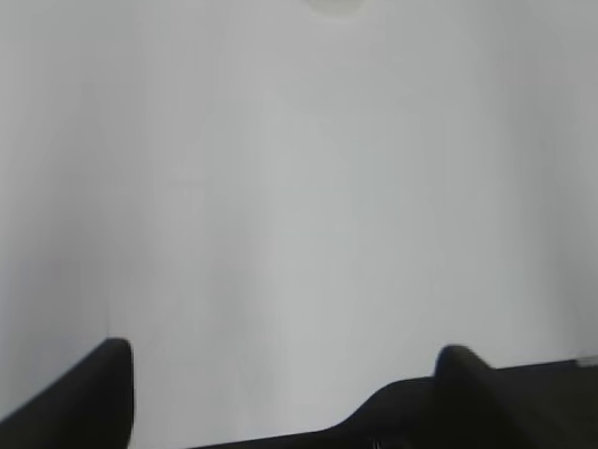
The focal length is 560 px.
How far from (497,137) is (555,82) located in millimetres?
73

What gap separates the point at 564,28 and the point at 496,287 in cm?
23.1

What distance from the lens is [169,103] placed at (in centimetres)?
40.5

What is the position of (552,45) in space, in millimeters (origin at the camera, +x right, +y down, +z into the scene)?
(205, -145, 464)

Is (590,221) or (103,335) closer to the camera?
(103,335)

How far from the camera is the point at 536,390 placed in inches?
15.15

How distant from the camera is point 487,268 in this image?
1.321 ft

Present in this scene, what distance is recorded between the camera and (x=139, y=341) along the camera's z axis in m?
0.356

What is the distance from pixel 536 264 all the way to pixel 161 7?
338 millimetres

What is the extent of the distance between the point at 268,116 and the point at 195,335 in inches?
6.58

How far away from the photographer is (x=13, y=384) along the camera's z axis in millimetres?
338

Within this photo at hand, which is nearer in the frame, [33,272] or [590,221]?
[33,272]

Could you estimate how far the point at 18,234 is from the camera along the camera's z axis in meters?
0.364

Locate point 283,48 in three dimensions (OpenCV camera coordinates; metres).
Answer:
(-0.012, -0.136, 0.431)

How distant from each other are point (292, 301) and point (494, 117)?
0.214 meters

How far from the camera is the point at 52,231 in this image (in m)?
0.368

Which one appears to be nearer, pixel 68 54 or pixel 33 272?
pixel 33 272

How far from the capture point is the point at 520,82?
45.1cm

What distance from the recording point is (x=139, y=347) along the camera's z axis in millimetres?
355

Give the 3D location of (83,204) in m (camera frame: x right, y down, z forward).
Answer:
(-0.147, -0.014, 0.376)

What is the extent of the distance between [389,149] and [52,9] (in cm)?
27.2
